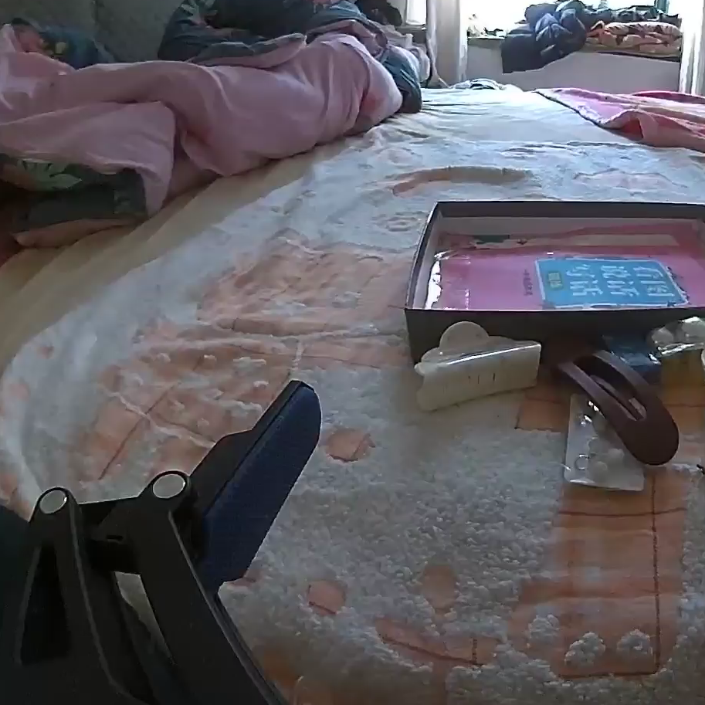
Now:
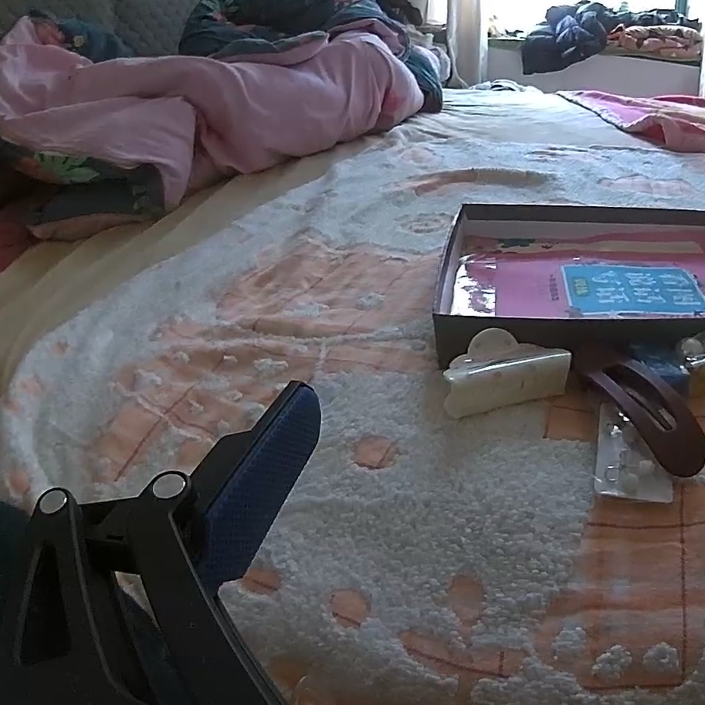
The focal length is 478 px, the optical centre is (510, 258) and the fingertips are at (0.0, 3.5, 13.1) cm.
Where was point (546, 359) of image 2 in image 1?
[516, 351]
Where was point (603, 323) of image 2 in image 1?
[576, 315]
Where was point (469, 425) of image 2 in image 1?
[441, 417]
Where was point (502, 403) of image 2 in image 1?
[473, 395]
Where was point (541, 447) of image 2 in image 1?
[513, 437]
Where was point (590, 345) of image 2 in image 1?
[561, 337]
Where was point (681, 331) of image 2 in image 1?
[653, 322]
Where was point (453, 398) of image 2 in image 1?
[425, 391]
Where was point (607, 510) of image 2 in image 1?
[577, 498]
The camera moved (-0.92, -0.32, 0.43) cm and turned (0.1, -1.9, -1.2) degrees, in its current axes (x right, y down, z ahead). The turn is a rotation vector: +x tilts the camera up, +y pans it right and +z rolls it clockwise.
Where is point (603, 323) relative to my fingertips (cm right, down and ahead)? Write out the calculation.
Match in image 1: (576, 315)
Lens distortion: too large to triangulate
Depth ≈ 29.0 cm
Right of the camera ≈ 5.8 cm
Down from the camera ≈ 4.0 cm
Offset = (right, down, depth) − fingertips = (5.8, 4.0, 29.0) − (0.0, 3.5, 13.1) = (5.8, 0.5, 15.9) cm
Would closing now pinch that exact spot? no
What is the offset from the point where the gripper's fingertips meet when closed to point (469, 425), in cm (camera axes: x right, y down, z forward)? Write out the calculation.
Match in image 1: (441, 417)
Lens distortion: too large to triangulate
Depth ≈ 24.9 cm
Right of the camera ≈ -2.2 cm
Down from the camera ≈ 9.1 cm
Offset = (right, down, depth) − fingertips = (-2.2, 9.1, 24.9) − (0.0, 3.5, 13.1) = (-2.2, 5.6, 11.8) cm
Would closing now pinch that exact spot? no
